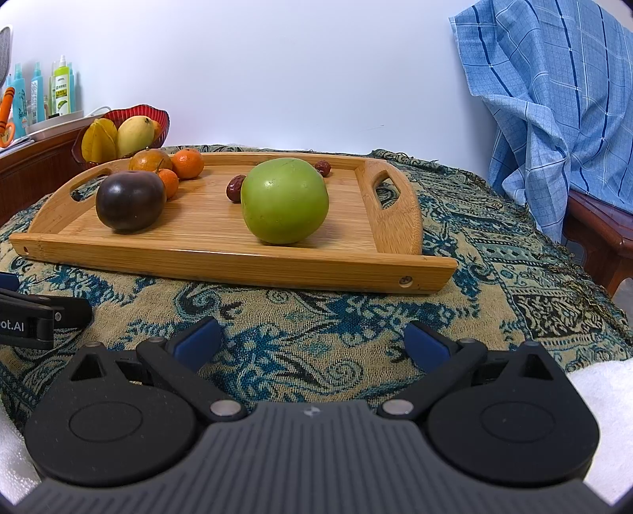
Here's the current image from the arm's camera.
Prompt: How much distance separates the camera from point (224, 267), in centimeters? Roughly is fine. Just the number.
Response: 17

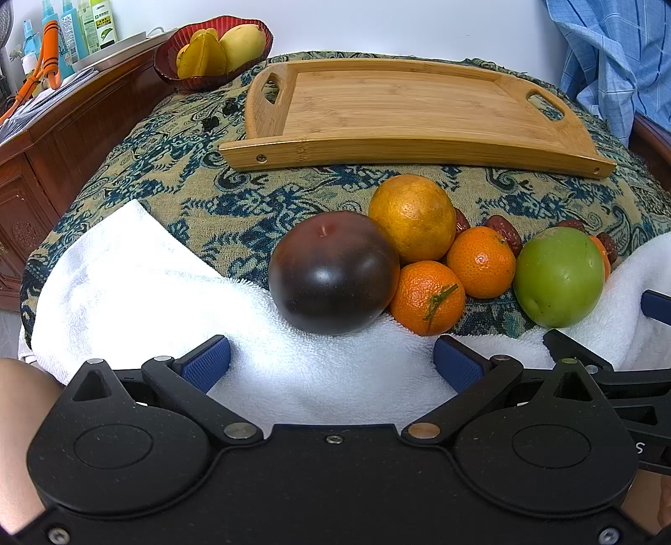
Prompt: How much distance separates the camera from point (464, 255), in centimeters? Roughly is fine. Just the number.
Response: 16

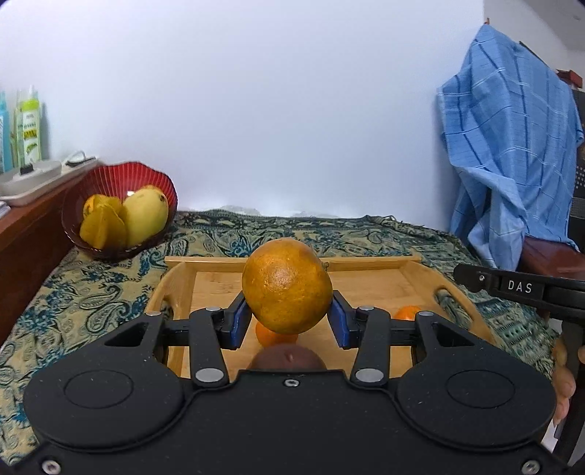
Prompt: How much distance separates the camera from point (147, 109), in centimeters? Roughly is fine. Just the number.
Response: 53

